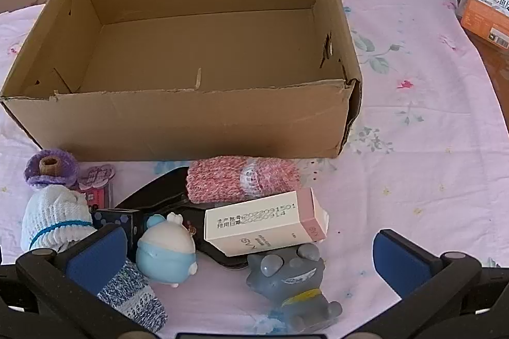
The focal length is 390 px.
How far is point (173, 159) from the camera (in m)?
0.345
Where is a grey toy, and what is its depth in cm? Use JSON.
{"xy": [285, 275], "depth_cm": 25.1}
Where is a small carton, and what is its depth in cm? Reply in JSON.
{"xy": [288, 219], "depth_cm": 24.3}
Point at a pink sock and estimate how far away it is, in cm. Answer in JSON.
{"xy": [225, 177], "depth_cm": 27.6}
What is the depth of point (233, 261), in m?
0.287
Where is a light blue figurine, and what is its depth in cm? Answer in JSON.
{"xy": [165, 256], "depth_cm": 26.2}
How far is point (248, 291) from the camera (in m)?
0.284
